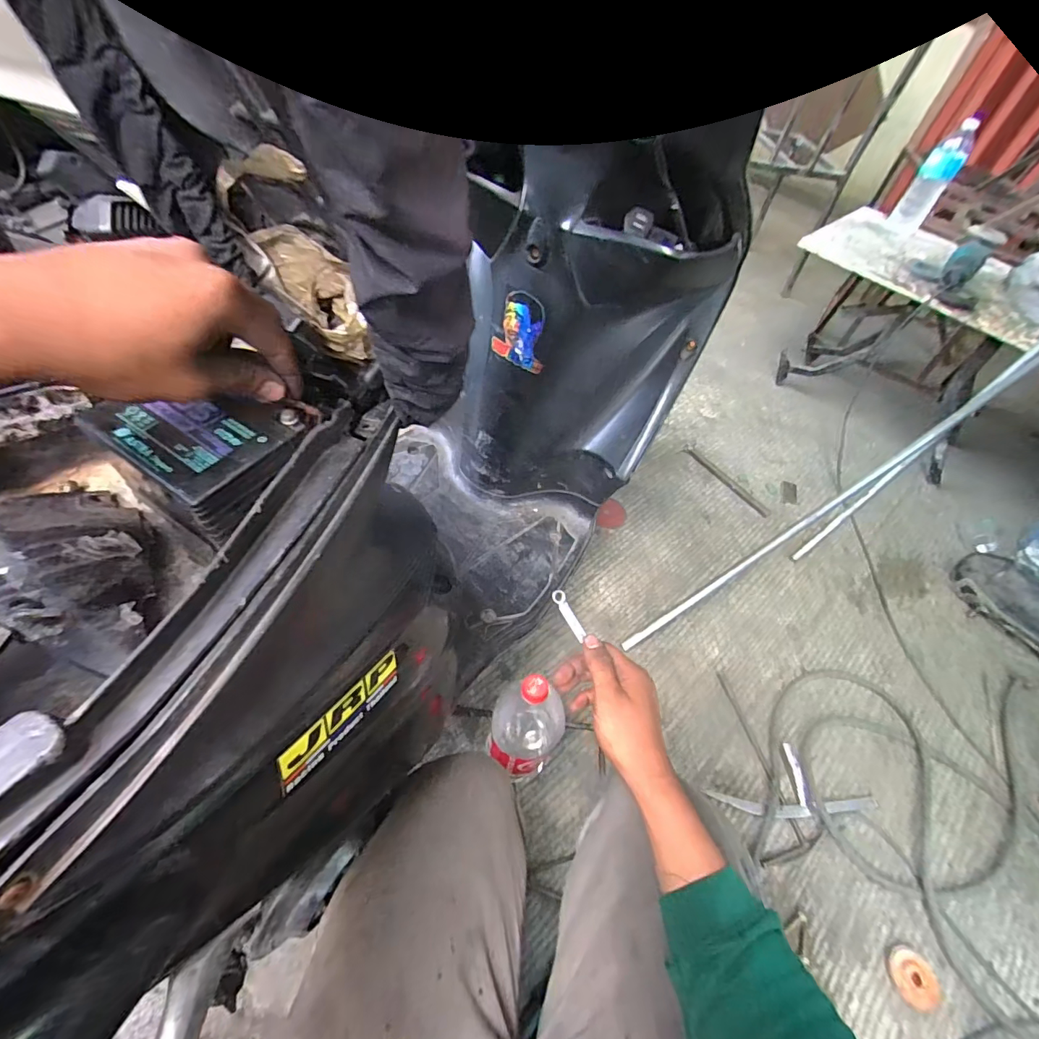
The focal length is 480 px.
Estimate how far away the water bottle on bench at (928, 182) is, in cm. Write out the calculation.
Endpoints: (978, 114), (894, 232)
Real size ~ 37.9 cm
Size in pixels = sqrt((978 - 894)**2 + (232 - 114)**2) = 145 px
Distance = focal length * real size / size in pixels = 480 * 37.9 / 145 = 125.5 cm
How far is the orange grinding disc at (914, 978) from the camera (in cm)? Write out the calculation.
Endpoints: (893, 946), (935, 1011)
Real size ~ 11.1 cm
Size in pixels = sqrt((935 - 893)**2 + (1011 - 946)**2) = 77 px
Distance = focal length * real size / size in pixels = 480 * 11.1 / 77 = 69.2 cm
